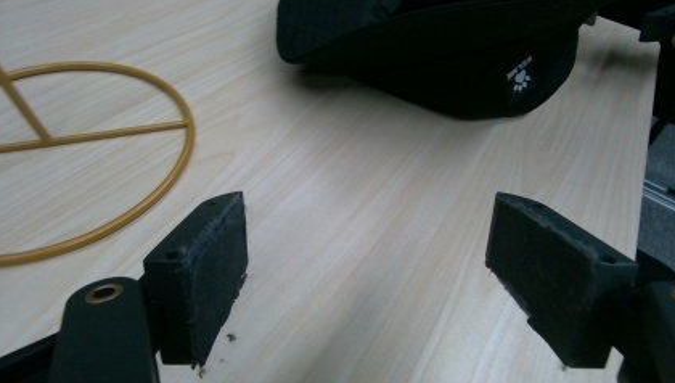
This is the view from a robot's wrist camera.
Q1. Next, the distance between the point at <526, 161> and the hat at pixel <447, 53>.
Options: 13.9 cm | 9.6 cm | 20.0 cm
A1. 9.6 cm

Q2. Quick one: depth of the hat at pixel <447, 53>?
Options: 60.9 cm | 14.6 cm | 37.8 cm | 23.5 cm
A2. 23.5 cm

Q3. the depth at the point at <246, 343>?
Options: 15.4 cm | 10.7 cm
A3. 15.4 cm

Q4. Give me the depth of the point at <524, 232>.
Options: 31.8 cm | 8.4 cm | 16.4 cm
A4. 8.4 cm

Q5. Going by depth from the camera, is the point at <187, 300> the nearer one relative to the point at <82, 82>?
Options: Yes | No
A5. Yes

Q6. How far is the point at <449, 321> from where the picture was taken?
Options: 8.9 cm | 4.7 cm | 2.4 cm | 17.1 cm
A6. 17.1 cm

